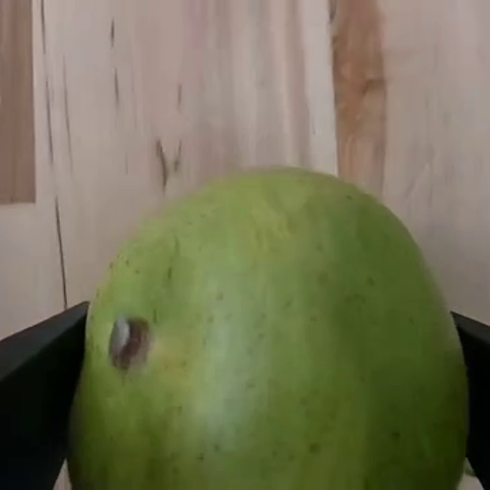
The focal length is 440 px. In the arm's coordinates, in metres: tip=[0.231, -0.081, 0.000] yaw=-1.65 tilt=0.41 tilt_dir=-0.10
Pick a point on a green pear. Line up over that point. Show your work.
Green pear: at (266, 339)
Going straight down, the gripper lands at: (269, 325)
Offset right in the picture ≈ -0.005 m
Offset up in the picture ≈ 0.004 m
Picture right, in the arm's axes = (cos(yaw), sin(yaw)) = (cos(-1.65), sin(-1.65)) = (-0.079, -0.997)
Picture up, in the arm's axes = (-sin(yaw), cos(yaw)) = (0.997, -0.079)
Move = offset right × picture right + offset up × picture up = -0.005 × (-0.079, -0.997) + 0.004 × (0.997, -0.079) = (0.004, 0.005) m
New position = tip + move = (0.231, -0.081) + (0.004, 0.005) = (0.235, -0.076) m
Length of the move = √(0.004² + 0.005²) = 0.006 m
Lined up before moving (within 0.02 m)? 0.006 < 0.02, so yes
